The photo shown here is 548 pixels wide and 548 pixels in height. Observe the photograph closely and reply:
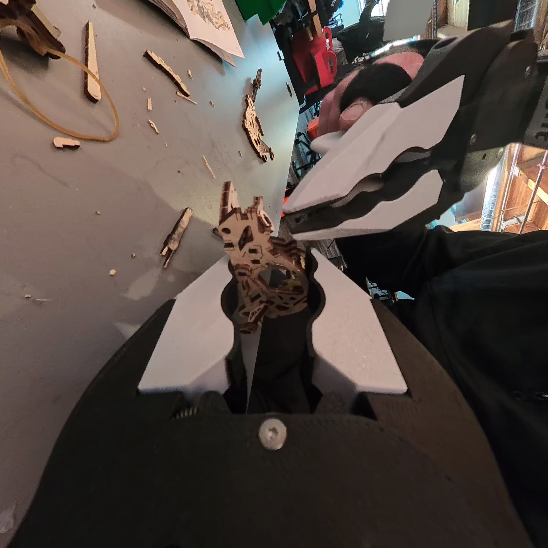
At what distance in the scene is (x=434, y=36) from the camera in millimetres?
4110

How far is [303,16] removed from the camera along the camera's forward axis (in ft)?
4.450

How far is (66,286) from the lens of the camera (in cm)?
10.4

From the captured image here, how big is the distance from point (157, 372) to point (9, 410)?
6.7 centimetres

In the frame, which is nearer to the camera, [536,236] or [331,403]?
[331,403]

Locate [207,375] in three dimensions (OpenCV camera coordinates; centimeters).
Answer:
(-1.9, 2.9, 6.5)

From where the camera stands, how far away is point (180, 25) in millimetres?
219

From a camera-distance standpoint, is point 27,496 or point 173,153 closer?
point 27,496

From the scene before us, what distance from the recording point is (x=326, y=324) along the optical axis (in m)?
0.080

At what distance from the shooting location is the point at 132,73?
0.163 metres

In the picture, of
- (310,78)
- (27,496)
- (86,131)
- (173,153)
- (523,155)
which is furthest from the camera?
(523,155)

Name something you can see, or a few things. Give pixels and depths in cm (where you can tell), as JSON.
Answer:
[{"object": "red chair", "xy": [320, 59], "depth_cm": 171.1}, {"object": "open booklet", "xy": [207, 26], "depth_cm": 25.4}, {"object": "grey worktop", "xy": [74, 207], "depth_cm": 11.4}, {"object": "rubber band", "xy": [107, 94]}]

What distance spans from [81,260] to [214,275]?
6.7 cm

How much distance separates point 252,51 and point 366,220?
1.573 feet

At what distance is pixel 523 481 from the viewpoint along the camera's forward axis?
0.191 m

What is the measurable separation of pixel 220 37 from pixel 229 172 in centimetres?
16.7

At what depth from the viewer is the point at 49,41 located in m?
0.110

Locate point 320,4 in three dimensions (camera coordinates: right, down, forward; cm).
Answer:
(25.9, -150.4, 128.1)
